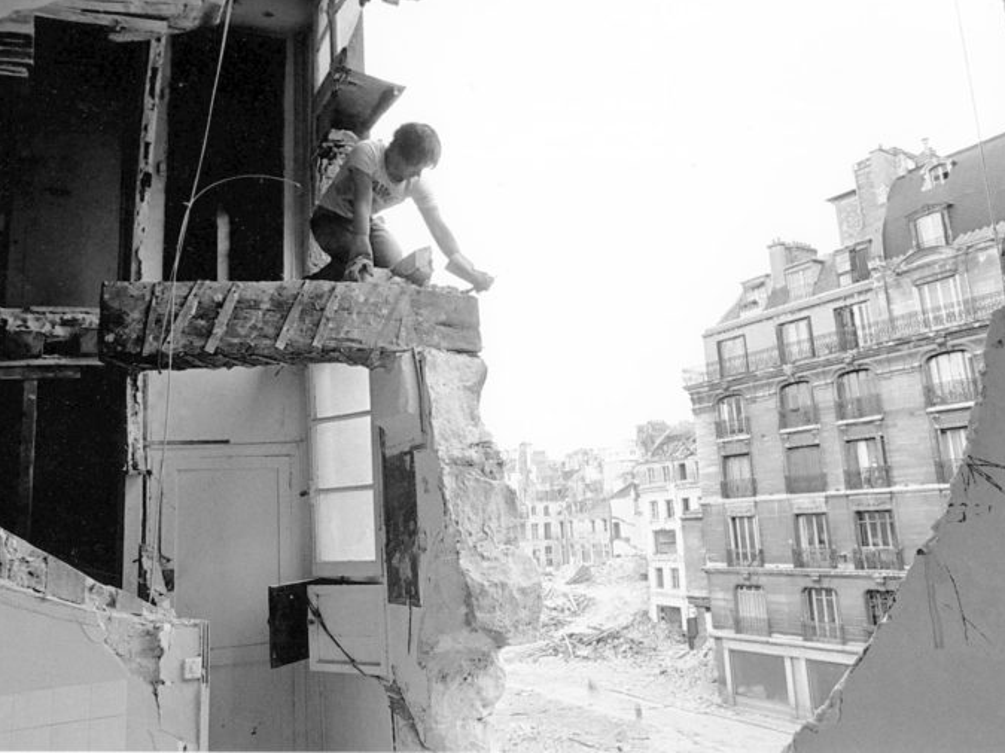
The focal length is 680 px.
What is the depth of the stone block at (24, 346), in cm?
326.0
